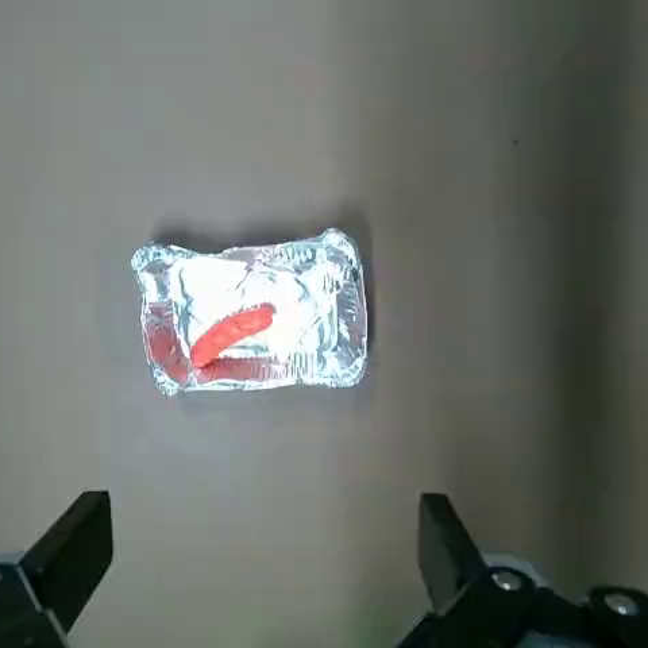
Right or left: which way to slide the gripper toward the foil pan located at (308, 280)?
Right, I think.
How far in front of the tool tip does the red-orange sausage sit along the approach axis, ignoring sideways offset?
Close to 0.399 m.
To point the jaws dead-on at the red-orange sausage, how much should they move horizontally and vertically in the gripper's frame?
The offset is 0.050 m to the left and 0.009 m up.
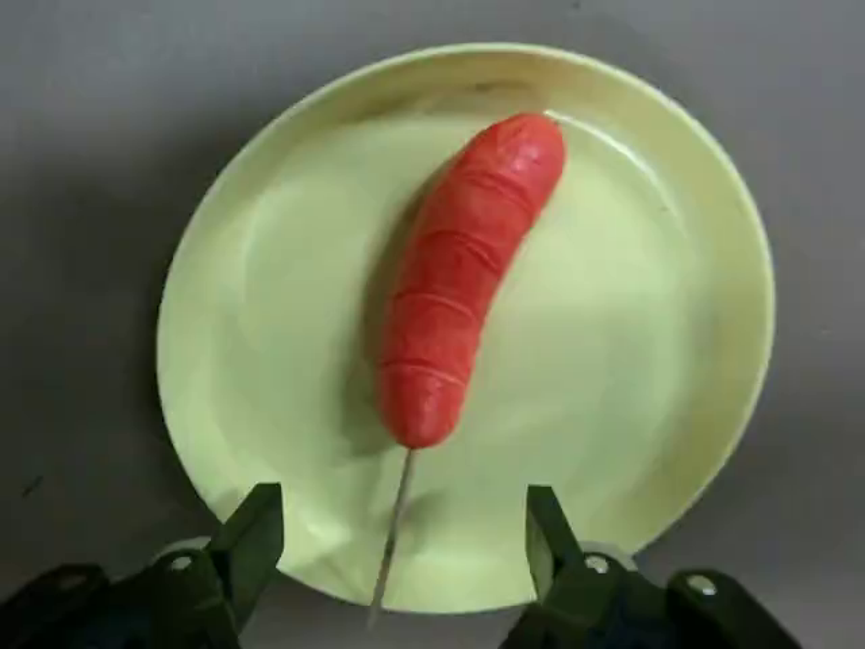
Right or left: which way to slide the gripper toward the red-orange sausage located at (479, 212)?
Right, I think.
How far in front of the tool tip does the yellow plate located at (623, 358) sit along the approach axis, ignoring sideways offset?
Close to 0.032 m.
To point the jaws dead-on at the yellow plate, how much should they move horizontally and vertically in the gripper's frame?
The offset is 0.073 m to the right and 0.038 m up.
